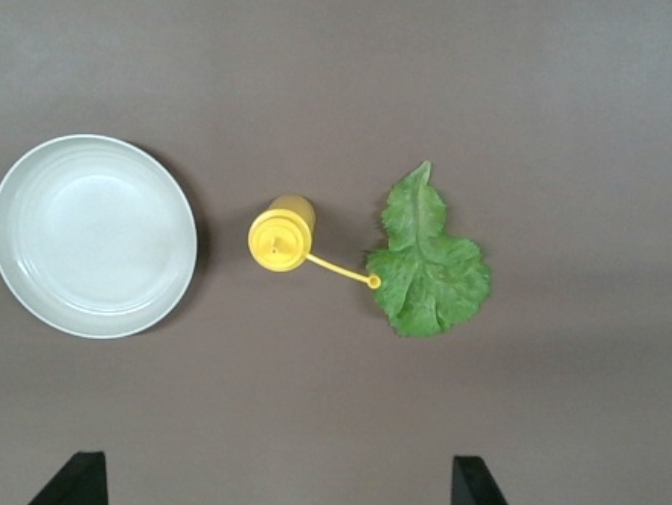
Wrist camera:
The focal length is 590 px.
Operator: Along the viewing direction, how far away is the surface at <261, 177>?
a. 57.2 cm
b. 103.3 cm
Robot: a
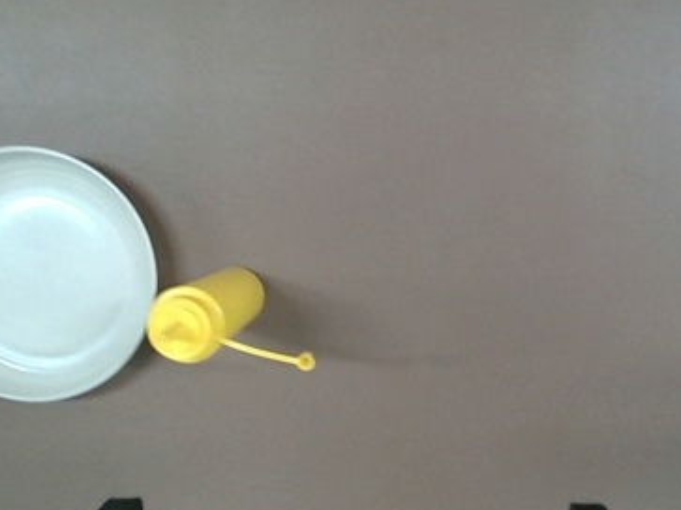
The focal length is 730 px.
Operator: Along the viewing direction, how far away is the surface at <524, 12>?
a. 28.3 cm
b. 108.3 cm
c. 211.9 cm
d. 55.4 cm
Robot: d
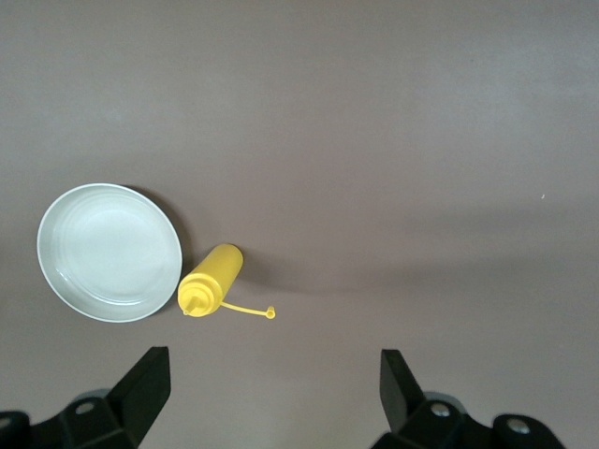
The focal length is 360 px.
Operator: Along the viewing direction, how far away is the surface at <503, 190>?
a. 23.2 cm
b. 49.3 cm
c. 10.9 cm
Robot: b
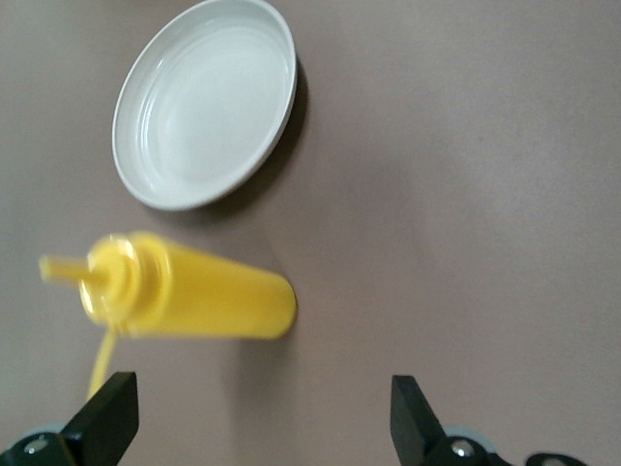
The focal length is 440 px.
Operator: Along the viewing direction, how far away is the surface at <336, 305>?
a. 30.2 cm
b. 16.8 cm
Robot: a
